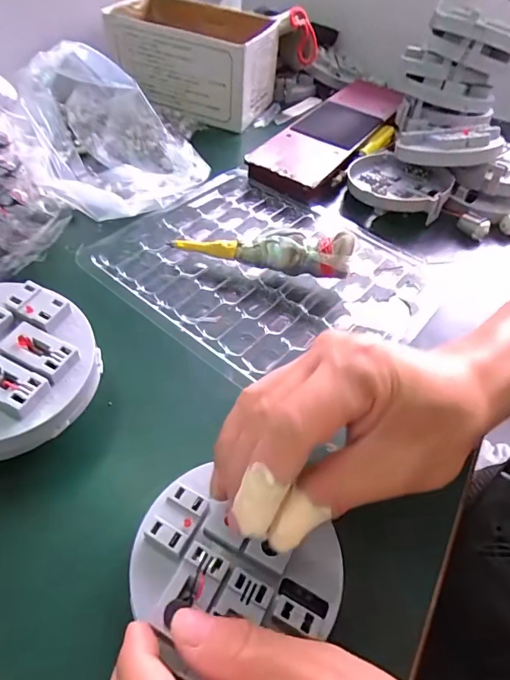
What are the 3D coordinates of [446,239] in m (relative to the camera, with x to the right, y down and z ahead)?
(0.193, -0.101, 0.432)

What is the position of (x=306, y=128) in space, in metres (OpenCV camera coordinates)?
(0.061, -0.249, 0.506)

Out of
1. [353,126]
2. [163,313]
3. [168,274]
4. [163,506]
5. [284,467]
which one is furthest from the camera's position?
[353,126]

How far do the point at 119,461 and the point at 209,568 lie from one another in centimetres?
9.5

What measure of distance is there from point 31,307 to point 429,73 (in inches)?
19.26

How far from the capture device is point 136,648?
0.17 metres

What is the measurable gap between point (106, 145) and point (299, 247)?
0.888ft

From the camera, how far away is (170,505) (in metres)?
0.22

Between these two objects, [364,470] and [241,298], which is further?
[241,298]

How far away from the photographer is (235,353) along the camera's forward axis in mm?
311

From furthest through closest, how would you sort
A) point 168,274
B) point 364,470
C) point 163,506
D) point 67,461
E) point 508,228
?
1. point 508,228
2. point 168,274
3. point 67,461
4. point 163,506
5. point 364,470

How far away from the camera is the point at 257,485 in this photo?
0.17 meters

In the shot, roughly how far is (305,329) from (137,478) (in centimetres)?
15.7

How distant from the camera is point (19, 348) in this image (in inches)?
9.26

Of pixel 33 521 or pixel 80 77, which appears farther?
pixel 80 77

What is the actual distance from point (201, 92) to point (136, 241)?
0.26 meters

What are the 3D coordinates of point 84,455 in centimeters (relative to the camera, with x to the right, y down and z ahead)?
(-10.5, 7.1, 26.4)

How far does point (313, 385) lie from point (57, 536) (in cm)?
16.9

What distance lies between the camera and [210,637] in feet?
0.55

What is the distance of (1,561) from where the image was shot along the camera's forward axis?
22.3 centimetres

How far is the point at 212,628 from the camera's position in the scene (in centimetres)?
17.2

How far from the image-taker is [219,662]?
161 millimetres

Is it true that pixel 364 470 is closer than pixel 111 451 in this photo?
Yes
